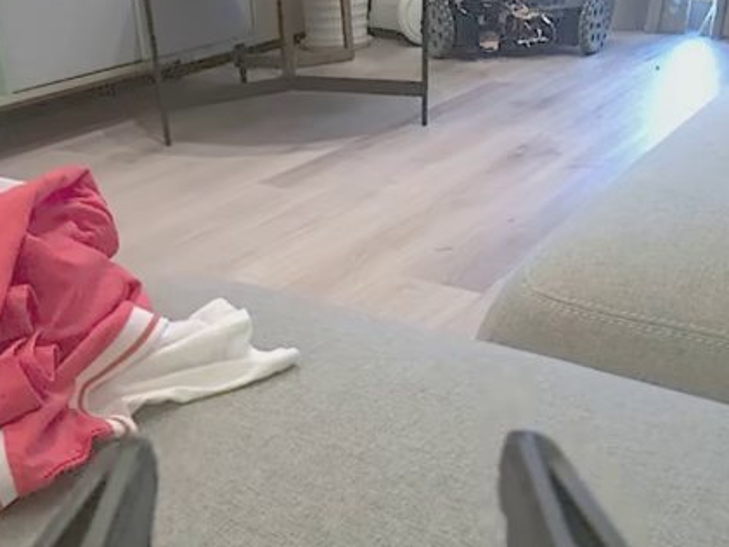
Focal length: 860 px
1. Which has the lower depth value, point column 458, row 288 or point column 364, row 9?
point column 458, row 288
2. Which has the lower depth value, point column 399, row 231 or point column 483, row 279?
point column 483, row 279
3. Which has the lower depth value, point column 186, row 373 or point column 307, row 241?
point column 186, row 373
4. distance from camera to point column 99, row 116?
2.74 m
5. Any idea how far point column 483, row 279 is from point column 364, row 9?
2.45 m
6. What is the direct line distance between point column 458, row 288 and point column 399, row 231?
0.30 m
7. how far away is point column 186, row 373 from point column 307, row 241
1.27 m
